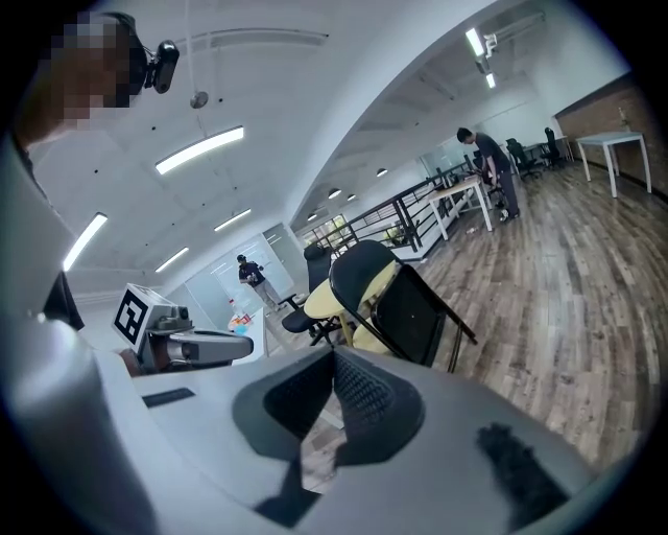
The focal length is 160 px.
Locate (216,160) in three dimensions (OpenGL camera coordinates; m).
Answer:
(-2.541, 2.209, -2.432)

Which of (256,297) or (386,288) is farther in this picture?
(256,297)

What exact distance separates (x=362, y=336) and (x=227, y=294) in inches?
209.21

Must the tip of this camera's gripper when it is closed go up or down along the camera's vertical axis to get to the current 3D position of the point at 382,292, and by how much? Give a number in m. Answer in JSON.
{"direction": "down", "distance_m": 0.057}

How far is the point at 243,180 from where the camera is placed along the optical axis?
3646 mm

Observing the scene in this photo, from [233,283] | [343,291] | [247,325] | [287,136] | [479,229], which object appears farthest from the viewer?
[233,283]

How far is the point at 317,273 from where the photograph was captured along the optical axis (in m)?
1.732

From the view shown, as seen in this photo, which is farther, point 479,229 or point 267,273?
point 267,273

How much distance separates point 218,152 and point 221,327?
5160 millimetres

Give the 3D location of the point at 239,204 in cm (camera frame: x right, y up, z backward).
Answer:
(-329.7, 206.4, -457.1)

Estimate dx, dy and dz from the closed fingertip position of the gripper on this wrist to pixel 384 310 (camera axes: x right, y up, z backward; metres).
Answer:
(0.193, -0.126, -0.489)

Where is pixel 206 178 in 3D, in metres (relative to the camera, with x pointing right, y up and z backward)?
(-3.028, 2.016, -2.700)

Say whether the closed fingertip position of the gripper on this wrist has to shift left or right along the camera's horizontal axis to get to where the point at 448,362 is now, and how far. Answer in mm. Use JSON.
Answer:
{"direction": "right", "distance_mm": 691}

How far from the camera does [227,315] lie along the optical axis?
458.7cm

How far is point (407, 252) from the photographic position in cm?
243.9

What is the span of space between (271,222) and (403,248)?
4508mm

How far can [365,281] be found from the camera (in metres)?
0.693

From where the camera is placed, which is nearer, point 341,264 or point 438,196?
point 341,264

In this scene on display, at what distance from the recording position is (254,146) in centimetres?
267.1

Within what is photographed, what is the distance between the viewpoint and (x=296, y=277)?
5.698 metres

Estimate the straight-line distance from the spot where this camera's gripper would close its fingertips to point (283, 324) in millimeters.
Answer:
1631

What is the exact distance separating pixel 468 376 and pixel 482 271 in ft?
3.542

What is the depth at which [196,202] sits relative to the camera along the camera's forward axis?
3197 mm

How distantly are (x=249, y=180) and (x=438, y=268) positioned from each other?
4.939 metres

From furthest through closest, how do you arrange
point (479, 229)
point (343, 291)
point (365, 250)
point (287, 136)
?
point (287, 136)
point (479, 229)
point (365, 250)
point (343, 291)

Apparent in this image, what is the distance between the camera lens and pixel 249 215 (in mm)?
4833

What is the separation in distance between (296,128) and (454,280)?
3632 mm
